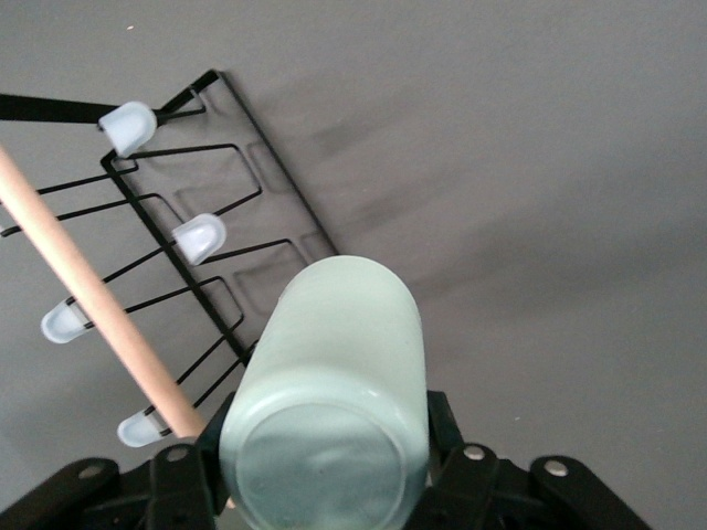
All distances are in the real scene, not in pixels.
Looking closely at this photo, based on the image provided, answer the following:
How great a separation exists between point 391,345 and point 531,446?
13.23 inches

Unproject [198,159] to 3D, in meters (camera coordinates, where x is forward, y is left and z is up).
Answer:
(0.356, 0.132, 0.090)

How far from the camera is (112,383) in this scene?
0.427 m

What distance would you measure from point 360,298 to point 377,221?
203mm

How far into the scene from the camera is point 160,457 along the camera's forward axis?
0.365ft

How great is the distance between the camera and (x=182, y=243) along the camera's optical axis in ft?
0.692

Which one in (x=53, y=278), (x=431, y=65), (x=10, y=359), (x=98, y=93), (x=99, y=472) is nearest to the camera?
(x=99, y=472)

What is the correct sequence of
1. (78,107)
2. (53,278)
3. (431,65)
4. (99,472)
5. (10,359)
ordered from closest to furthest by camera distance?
(99,472) → (78,107) → (431,65) → (53,278) → (10,359)

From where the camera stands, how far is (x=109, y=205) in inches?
14.79

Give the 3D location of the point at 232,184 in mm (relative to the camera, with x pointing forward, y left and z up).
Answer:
(359, 104, 69)

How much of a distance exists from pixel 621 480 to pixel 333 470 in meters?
0.409

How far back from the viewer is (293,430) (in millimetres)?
110

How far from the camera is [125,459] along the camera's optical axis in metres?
0.452

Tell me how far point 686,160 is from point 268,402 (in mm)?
358

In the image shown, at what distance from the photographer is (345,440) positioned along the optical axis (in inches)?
4.32

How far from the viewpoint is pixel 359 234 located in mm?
358

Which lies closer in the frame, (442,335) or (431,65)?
(431,65)

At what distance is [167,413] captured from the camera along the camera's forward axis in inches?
8.47

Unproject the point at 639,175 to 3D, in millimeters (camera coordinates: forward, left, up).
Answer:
(322, -215, 70)

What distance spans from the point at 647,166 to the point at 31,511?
0.391m

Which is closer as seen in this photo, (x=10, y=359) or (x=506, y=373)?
(x=506, y=373)

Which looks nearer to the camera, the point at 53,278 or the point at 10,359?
the point at 53,278

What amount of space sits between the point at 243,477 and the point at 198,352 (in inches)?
12.47
